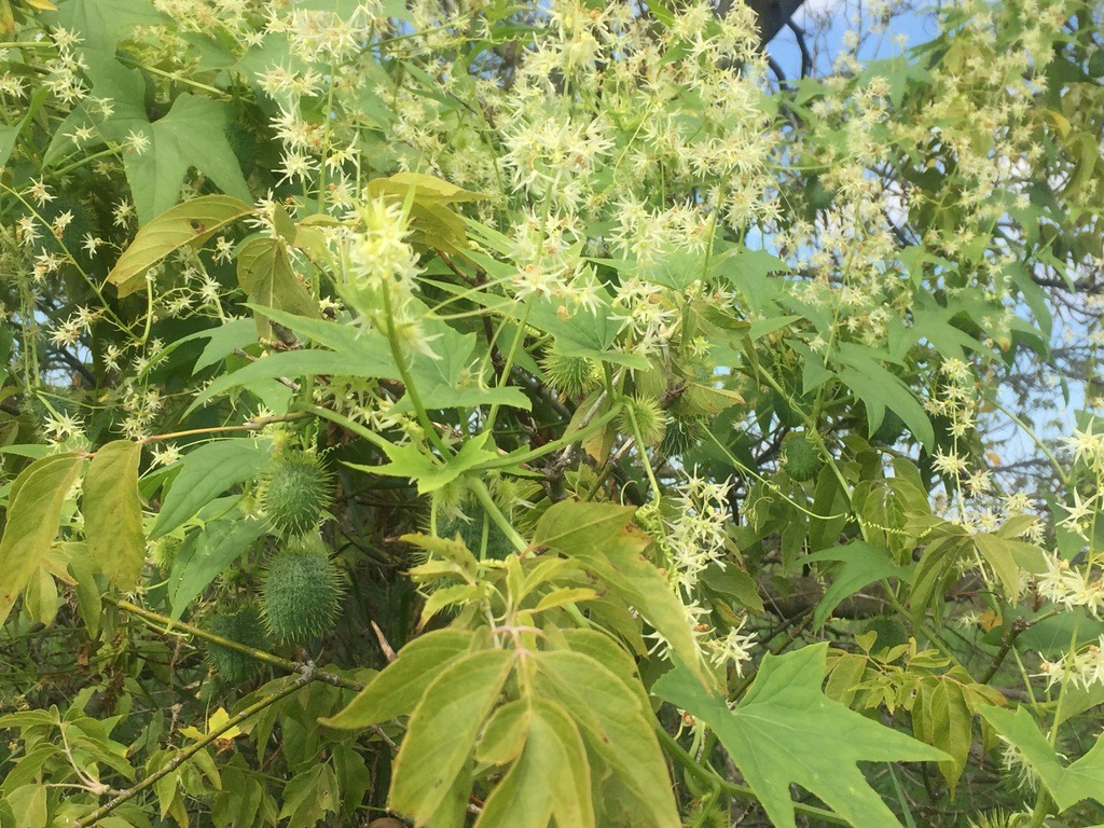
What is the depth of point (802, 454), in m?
0.671
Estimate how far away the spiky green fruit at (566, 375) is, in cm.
44.4
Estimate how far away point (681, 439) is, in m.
0.499
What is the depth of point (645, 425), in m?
0.428
